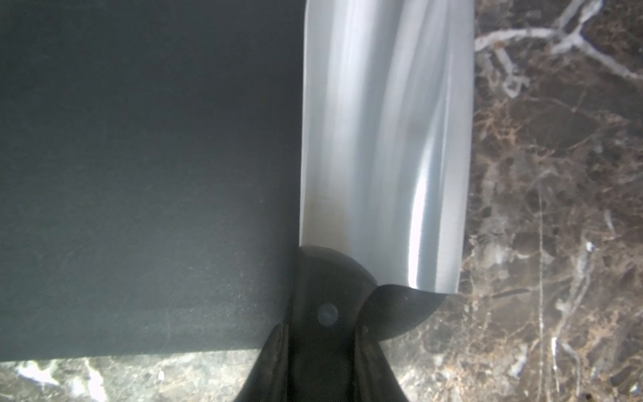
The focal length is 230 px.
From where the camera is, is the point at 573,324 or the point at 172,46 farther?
the point at 573,324

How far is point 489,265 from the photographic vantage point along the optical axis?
4.24 inches

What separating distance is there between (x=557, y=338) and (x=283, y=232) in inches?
5.73

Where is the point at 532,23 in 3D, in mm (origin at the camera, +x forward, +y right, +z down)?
(100, 95, -75)

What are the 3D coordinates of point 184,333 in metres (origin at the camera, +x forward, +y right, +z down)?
(0.099, -0.059, 0.053)

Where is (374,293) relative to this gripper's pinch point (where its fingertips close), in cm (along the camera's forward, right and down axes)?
(0.4, 2.4, -1.4)

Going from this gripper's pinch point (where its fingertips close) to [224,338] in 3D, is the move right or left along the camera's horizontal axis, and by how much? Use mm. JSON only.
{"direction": "left", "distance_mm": 43}

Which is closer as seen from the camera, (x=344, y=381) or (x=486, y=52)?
(x=344, y=381)

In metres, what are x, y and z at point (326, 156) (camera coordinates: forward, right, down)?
(0.094, 0.003, -0.019)

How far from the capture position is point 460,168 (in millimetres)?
100

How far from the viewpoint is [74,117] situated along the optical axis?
8.8cm

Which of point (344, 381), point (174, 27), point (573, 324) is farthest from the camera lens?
point (573, 324)

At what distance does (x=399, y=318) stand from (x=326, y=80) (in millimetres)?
102

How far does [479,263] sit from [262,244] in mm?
102

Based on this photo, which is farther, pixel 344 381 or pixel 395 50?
pixel 395 50

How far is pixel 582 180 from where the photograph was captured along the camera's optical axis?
0.11 m

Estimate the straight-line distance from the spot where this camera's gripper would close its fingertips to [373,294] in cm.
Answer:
2.8

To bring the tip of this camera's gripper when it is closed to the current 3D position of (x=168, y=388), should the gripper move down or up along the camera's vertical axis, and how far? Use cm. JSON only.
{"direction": "down", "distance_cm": 2.8}

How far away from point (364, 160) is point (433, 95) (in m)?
0.04

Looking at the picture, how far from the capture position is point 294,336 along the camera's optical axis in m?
0.08

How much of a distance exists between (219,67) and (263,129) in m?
0.03

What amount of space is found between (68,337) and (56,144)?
0.08 metres

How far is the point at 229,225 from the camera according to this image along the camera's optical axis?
0.315ft

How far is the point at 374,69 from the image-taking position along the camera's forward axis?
0.09 m

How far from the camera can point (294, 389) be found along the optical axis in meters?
0.06

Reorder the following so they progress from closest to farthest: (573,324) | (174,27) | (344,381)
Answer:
(344,381) → (174,27) → (573,324)

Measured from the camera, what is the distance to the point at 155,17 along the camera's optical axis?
8.7 cm
